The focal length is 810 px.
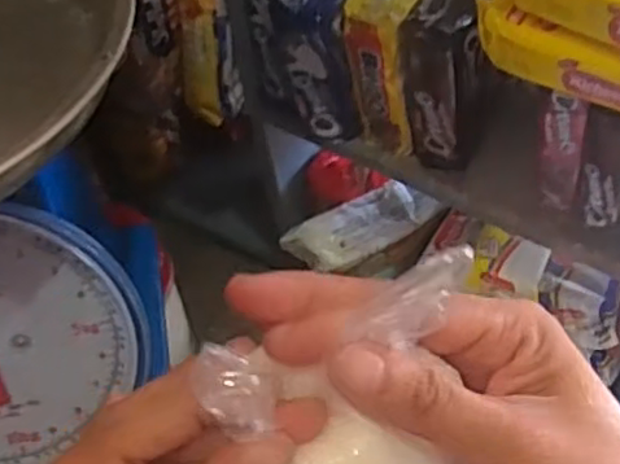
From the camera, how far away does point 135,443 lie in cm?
20.1

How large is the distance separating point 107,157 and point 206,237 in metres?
0.174

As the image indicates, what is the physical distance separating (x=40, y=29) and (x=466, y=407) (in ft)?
1.496

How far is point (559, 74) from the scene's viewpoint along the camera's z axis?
53.1cm

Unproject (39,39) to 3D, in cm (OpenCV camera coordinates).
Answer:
(-16.7, -12.1, 56.1)

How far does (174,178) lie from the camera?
1168 mm

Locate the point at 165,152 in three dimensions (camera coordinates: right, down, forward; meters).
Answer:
(-0.188, -0.106, 1.154)

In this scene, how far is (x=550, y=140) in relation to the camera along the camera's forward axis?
2.169ft

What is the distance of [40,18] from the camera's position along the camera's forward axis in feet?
1.888

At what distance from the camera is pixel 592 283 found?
770 mm

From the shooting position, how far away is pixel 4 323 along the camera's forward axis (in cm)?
61.5

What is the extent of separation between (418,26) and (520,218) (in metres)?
0.195

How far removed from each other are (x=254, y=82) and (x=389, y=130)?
0.147m

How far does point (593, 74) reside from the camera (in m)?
0.513

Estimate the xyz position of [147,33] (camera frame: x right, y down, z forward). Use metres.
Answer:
(-0.139, -0.175, 0.767)

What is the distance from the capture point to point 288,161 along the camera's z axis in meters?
0.919
